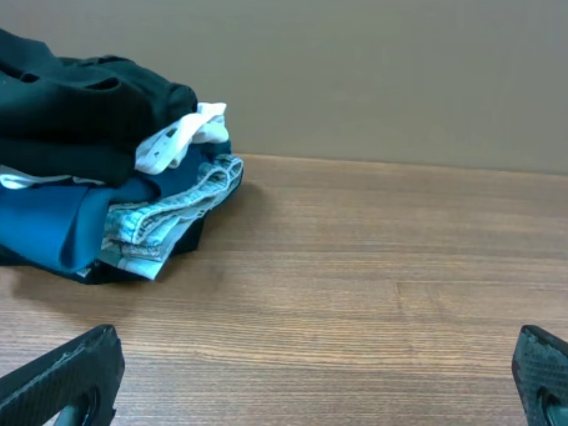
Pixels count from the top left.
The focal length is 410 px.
Q: How far apart sideways are the gripper tips and the black garment near (39, 103), and in what direction? A rough figure will do. Tell me briefly.
A: My estimate is 18 centimeters to the left.
Q: if the hand moves 30 centimeters straight ahead, does it still fall short of the black garment near (39, 103)
Write 1 for yes and 0 for no.
A: 0
